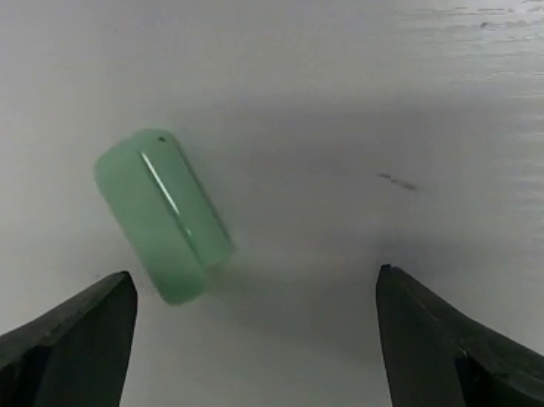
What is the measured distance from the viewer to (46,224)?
0.581 feet

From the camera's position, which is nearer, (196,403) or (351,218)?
(351,218)

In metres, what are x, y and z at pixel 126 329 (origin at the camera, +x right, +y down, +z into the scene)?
(-0.035, 0.030, 0.140)

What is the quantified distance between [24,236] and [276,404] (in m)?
0.092

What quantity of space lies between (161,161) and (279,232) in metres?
0.036

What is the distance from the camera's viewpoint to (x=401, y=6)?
13.7 cm

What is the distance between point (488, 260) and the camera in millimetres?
142

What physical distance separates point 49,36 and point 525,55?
12.6cm

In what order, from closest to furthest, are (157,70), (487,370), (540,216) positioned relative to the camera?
(487,370) < (540,216) < (157,70)

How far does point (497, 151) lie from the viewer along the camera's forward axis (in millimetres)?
137

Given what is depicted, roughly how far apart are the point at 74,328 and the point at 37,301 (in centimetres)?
8.6

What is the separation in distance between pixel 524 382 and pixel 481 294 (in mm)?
70

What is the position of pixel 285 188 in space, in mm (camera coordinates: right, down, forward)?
(3, -4, 153)

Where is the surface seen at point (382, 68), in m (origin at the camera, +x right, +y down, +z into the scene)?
(0.027, -0.033, 0.141)

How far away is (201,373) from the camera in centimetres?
17.1

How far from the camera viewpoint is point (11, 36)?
16.9 cm

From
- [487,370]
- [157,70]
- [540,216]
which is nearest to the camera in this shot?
[487,370]

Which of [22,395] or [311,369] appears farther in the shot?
[311,369]

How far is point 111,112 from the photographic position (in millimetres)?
164

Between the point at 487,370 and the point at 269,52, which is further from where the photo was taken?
the point at 269,52

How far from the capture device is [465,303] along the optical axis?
14.5cm

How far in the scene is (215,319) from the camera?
16.6cm
